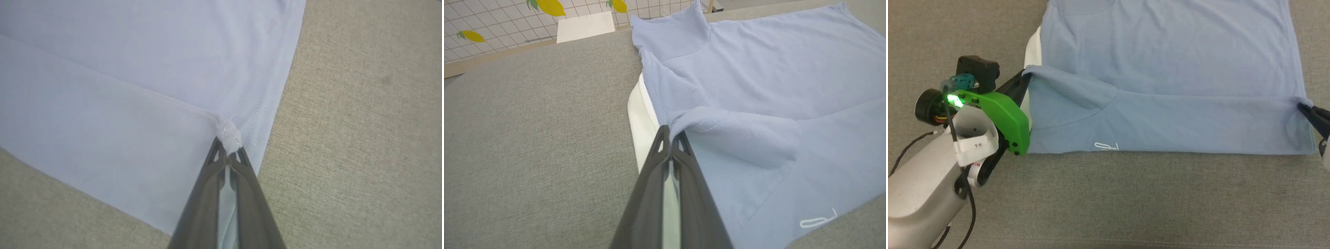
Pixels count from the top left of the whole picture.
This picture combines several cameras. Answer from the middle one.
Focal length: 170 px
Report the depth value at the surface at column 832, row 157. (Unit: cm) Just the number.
17.5
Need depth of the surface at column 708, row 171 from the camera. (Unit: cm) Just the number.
16.5
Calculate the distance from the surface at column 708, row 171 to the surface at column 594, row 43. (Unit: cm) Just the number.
25.8
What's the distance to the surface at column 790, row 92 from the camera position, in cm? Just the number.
21.4
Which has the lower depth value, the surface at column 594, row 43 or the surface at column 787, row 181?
surface at column 787, row 181
